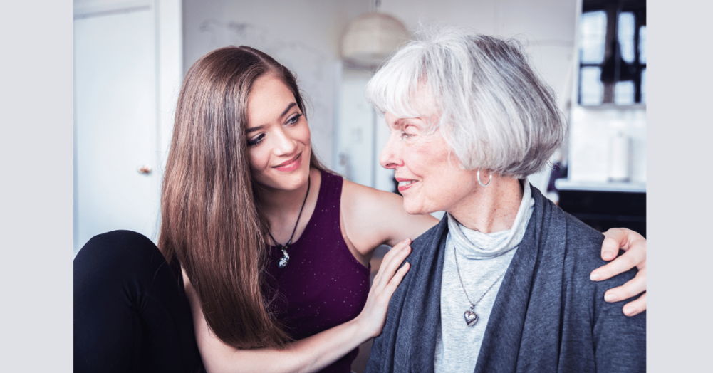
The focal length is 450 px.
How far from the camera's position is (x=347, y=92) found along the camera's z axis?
4802 mm

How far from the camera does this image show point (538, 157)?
3.11 ft

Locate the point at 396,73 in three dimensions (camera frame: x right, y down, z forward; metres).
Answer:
(0.08, -0.24, 0.95)

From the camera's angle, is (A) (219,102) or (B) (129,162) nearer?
(A) (219,102)

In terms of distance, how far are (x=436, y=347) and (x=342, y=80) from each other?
3.98m

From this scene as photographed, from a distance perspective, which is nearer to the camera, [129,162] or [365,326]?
[365,326]

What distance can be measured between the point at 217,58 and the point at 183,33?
6.12 feet

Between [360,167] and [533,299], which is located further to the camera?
[360,167]

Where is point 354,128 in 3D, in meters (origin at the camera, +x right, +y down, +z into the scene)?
(-0.02, -0.64, 4.96)

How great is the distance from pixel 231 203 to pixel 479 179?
2.14 ft

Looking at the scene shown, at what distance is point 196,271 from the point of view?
4.09ft

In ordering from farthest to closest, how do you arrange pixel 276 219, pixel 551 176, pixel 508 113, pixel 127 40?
pixel 551 176
pixel 127 40
pixel 276 219
pixel 508 113

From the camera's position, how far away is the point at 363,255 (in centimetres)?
144

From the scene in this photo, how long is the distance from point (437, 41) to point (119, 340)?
99cm

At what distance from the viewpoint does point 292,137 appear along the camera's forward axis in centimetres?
125

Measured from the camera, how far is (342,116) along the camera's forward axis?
15.7 ft

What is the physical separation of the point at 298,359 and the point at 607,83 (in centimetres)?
348

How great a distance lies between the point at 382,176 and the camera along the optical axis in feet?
17.5

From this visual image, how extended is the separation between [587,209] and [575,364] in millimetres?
2783

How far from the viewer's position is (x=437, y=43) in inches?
37.8

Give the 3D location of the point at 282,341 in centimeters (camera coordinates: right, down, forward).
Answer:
(-21, 43, 125)

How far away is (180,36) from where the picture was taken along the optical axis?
274cm

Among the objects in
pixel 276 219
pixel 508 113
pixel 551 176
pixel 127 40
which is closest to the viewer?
pixel 508 113
